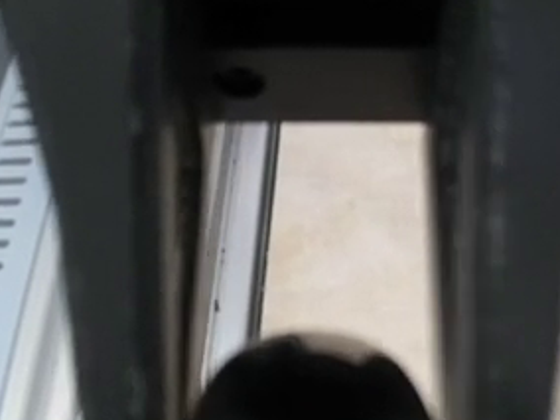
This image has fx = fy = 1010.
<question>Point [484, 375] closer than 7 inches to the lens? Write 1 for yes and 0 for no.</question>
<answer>1</answer>
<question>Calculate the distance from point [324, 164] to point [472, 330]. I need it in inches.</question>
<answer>12.7</answer>
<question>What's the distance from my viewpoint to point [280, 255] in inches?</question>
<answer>15.2</answer>
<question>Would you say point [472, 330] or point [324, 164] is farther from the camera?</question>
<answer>point [324, 164]</answer>
